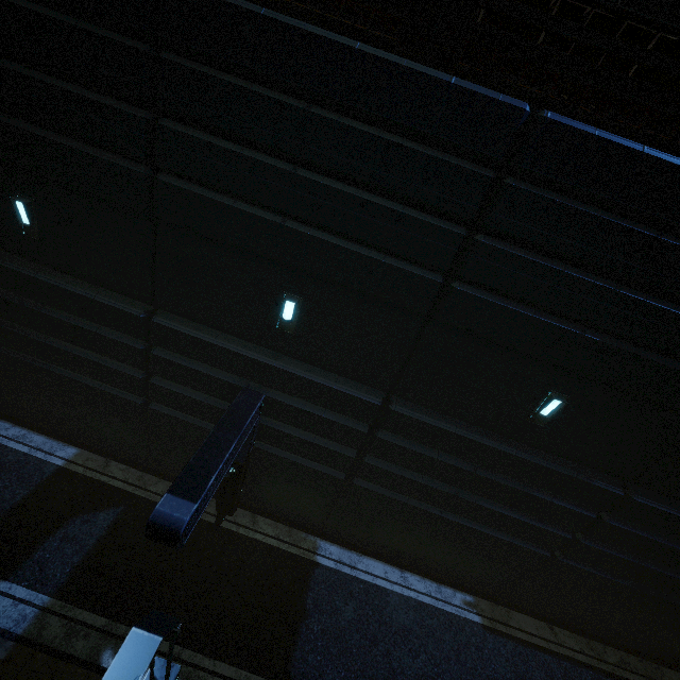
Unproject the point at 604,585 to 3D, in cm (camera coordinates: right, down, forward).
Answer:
(733, 683, 945)

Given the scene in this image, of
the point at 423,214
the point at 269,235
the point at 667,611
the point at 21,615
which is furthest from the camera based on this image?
the point at 667,611

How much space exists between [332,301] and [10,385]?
34.7 feet

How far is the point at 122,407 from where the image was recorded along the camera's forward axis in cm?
958

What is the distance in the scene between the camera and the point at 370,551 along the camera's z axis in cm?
1099

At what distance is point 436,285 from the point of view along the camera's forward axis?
6.43 meters

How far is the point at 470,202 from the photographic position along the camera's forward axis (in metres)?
5.68

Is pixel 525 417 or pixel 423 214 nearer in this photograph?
pixel 423 214

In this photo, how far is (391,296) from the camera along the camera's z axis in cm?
669

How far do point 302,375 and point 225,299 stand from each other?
2.45 meters

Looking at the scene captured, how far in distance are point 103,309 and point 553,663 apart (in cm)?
1568

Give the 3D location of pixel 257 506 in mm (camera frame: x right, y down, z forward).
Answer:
(-2649, 5349, 10938)

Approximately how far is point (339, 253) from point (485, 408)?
4.78m

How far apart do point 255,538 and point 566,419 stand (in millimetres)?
9103

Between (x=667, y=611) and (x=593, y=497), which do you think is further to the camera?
(x=667, y=611)

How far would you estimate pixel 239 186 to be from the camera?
6230mm

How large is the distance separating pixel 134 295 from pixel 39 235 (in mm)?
2394

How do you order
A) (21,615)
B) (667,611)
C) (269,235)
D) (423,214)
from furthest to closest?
(667,611) → (21,615) → (269,235) → (423,214)

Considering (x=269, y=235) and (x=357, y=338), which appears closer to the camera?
(x=269, y=235)

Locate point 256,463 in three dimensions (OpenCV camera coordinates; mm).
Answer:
(-2373, 3521, 9672)

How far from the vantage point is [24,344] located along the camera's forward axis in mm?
9117

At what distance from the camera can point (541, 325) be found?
21.1 ft

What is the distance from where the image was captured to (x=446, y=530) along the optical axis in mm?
9547
